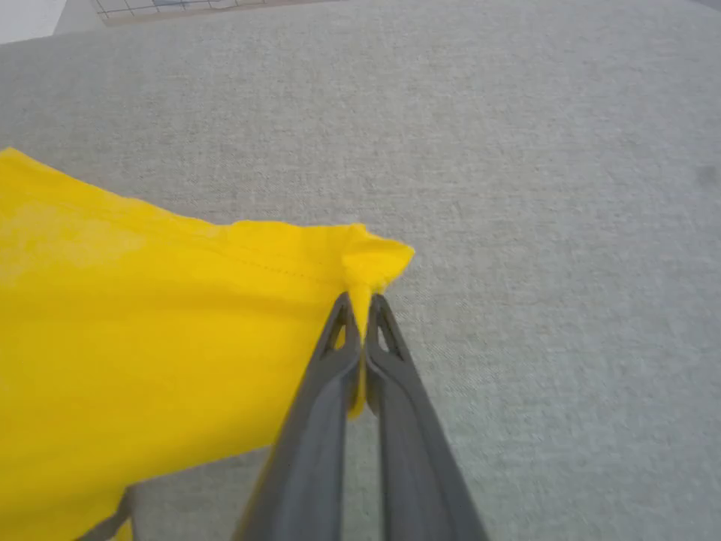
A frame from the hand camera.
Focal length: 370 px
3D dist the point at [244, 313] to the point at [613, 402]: 14 cm
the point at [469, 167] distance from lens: 17 cm
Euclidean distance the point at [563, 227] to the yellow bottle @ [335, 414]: not visible
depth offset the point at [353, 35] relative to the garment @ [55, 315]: 8 cm
